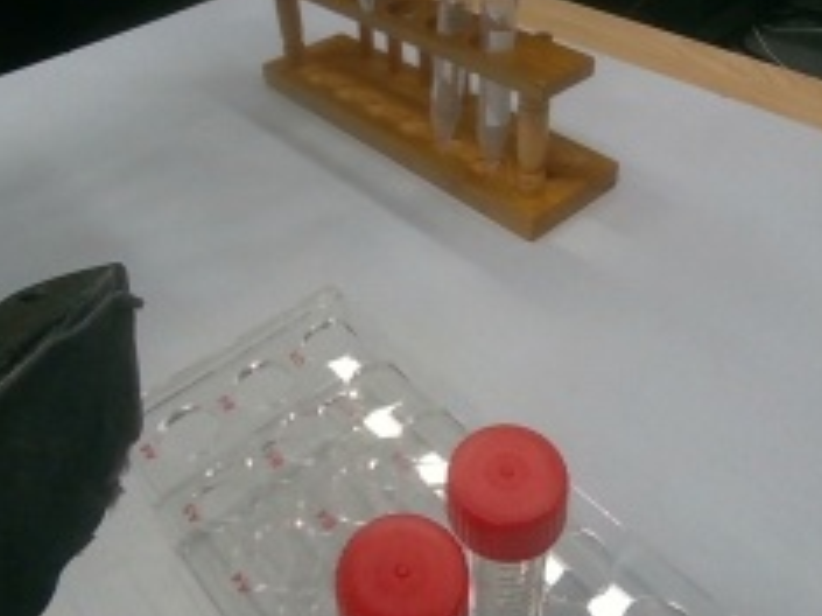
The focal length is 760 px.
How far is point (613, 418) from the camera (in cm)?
29.0
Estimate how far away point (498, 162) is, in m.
0.394
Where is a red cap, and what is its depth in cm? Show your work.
Location: (400, 565)
Endpoints: (337, 593), (466, 593)
Apparent span = 466 - 337 = 129 px
Physical span ~ 1.9 cm
Depth = focal length * physical span / apparent span = 760 * 1.9 / 129 = 11.2 cm
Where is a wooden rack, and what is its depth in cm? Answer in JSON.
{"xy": [351, 78], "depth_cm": 48.1}
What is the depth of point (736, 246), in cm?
36.1
